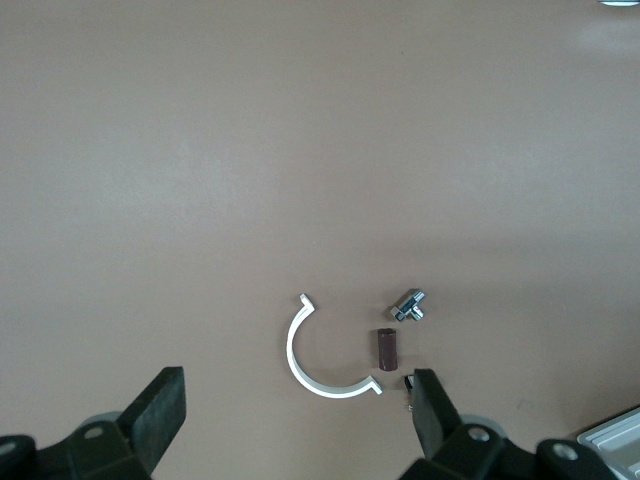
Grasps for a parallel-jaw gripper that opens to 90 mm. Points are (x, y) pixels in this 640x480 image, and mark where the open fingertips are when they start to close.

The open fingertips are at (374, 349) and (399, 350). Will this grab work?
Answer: Yes

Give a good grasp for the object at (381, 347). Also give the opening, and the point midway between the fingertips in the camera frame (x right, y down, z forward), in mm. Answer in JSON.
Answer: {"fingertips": [[371, 348], [399, 347]], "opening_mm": 46, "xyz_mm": [101, 167, 623]}

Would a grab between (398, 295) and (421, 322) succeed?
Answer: Yes

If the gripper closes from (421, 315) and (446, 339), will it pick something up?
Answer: No

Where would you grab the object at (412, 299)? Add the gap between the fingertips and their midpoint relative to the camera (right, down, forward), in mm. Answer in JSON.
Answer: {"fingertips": [[399, 294], [422, 322]], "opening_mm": 59, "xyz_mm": [140, 103, 620]}

